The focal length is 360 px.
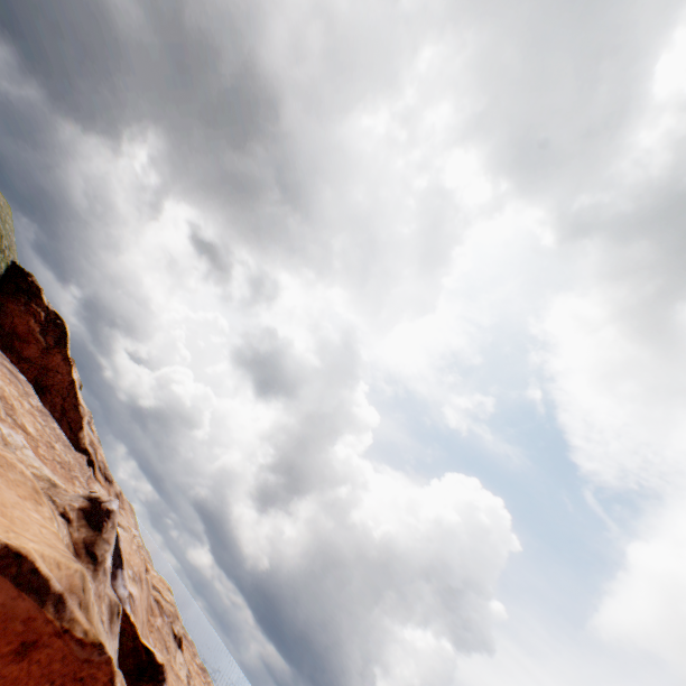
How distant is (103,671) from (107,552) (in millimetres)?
16196

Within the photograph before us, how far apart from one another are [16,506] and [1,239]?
161 feet

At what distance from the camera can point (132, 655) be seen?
24849 millimetres

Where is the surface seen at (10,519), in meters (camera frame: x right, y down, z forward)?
(-8.21, 4.38, 8.71)

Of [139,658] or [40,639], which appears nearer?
[40,639]

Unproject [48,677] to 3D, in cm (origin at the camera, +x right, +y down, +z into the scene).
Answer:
(-647, 736, 769)

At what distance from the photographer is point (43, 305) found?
151 ft

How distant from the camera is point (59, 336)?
45.7 meters

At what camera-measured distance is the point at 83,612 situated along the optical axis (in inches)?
340

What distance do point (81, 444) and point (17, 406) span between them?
933 inches

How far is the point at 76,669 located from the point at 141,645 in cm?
2324

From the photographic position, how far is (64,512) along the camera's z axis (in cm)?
2056

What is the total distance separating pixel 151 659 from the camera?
24.9m

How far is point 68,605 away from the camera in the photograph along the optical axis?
27.0ft

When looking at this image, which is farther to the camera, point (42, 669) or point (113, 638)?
point (113, 638)

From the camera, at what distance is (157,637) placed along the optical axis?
107 feet

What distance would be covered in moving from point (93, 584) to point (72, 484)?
10.6 meters

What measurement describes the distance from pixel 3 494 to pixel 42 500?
104 inches

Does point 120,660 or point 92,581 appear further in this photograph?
point 120,660

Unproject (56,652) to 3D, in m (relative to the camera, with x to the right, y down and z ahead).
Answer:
(-6.35, 6.88, 7.77)

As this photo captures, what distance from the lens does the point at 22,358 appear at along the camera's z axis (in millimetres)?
41781

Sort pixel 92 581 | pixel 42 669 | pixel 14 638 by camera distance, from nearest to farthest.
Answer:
pixel 14 638, pixel 42 669, pixel 92 581

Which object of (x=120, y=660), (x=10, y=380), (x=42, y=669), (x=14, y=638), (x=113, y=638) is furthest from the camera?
(x=10, y=380)
